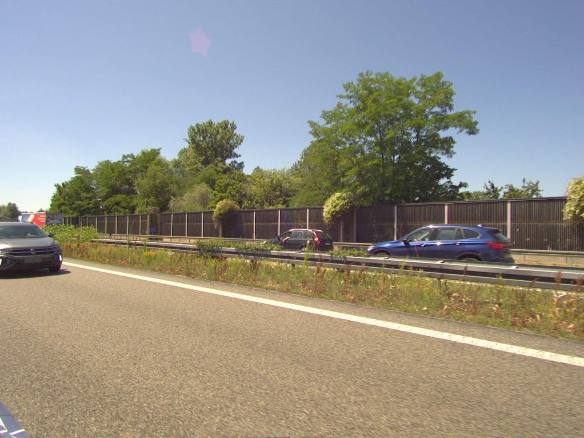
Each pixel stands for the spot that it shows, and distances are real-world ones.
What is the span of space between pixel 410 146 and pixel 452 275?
1000 inches

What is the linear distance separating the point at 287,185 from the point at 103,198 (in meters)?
39.5

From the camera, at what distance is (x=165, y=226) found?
51621mm

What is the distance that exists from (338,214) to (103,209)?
2049 inches

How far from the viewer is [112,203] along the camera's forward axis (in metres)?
61.9

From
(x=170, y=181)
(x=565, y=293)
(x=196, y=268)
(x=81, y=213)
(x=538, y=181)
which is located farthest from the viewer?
(x=81, y=213)

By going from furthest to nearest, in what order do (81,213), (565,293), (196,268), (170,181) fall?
(81,213), (170,181), (196,268), (565,293)

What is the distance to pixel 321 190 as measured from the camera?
41.5 metres

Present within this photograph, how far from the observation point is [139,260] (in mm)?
12710

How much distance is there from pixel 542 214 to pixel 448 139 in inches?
424

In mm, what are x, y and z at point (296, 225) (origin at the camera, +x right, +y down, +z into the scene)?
(397, 620, 35245)

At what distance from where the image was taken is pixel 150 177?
6113 centimetres

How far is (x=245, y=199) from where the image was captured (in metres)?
47.8

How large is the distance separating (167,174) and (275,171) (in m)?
35.0

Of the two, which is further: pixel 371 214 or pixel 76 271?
pixel 371 214

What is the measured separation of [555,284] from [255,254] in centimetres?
708

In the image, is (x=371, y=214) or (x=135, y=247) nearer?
(x=135, y=247)

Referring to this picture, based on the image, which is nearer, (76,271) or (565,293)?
(565,293)

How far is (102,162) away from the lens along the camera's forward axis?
7425cm

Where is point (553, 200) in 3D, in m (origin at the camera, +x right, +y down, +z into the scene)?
(15.63, -1.07, 22.48)

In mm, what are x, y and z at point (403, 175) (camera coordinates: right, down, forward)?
(10283, -3904, 34002)

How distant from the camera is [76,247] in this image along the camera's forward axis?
625 inches

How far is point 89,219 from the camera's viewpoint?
6680 centimetres
